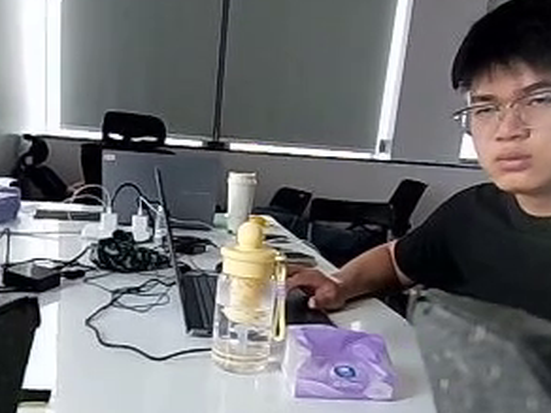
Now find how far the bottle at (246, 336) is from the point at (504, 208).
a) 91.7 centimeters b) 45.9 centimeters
b)
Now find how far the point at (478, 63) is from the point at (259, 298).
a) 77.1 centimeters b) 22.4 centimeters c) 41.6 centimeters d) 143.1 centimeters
c)
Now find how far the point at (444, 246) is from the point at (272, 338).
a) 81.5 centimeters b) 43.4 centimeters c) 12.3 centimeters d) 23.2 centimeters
b)
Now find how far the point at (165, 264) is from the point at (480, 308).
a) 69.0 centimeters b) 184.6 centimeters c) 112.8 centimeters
c)
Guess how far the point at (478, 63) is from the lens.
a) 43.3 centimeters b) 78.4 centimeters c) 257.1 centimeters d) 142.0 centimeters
b)
